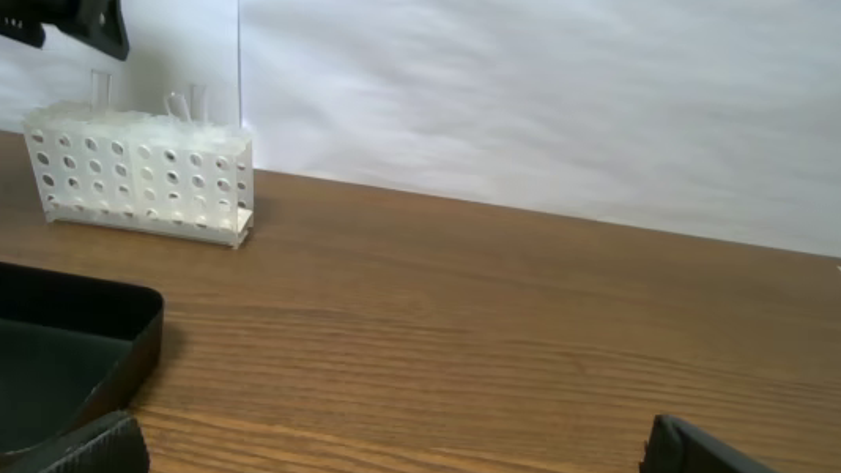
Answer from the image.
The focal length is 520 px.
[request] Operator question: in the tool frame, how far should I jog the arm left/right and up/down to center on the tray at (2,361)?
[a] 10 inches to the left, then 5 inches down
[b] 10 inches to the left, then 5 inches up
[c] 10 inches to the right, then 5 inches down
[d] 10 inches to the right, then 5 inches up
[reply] a
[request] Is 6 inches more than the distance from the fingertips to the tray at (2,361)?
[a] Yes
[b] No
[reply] b
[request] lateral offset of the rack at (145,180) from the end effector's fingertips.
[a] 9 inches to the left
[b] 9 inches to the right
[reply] a
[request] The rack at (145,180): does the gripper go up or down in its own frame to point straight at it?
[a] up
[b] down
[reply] b
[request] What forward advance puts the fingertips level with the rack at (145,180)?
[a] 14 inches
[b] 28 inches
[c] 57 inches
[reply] a
